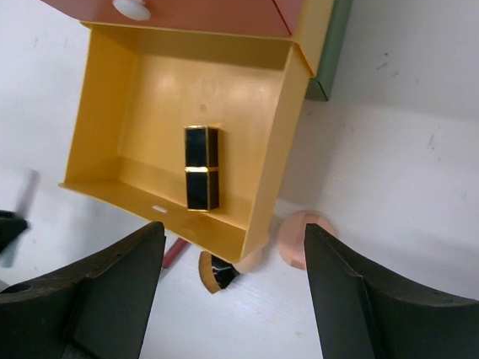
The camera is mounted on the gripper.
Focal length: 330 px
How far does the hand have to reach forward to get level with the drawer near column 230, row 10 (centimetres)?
10.6 cm
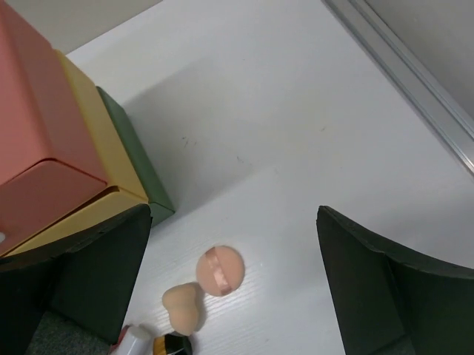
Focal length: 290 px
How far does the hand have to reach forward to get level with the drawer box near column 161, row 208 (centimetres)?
12.0 cm
